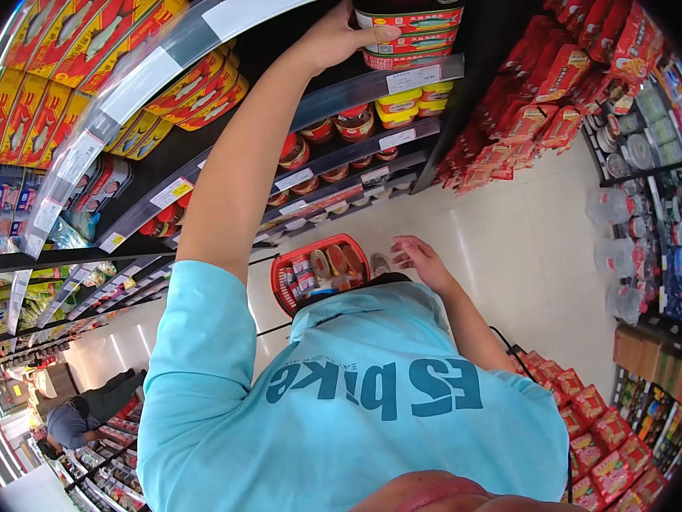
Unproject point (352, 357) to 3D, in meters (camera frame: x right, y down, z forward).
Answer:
(0.016, 0.132, 0.323)

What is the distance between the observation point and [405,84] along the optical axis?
0.336 meters

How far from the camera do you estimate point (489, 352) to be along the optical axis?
0.404 meters

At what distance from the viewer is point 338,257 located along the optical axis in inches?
48.27

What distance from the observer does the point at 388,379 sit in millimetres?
280

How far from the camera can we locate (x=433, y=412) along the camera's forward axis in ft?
0.728

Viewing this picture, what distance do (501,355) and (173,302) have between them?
527 mm

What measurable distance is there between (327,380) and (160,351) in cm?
17.5

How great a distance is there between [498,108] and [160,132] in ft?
2.101

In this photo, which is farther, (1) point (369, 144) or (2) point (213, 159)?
(1) point (369, 144)

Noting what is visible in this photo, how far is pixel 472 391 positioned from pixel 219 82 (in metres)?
0.523

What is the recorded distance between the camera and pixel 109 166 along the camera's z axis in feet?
1.111

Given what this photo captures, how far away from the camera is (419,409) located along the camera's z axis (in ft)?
0.747

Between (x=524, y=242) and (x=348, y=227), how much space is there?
1091 millimetres

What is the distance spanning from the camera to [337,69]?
31.5 centimetres

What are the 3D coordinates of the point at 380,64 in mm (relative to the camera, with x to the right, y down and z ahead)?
(60, -276, 300)

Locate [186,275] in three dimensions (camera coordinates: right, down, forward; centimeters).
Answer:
(-15.7, 1.9, 23.2)

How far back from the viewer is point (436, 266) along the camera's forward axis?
0.495m

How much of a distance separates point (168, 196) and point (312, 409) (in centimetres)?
43.2
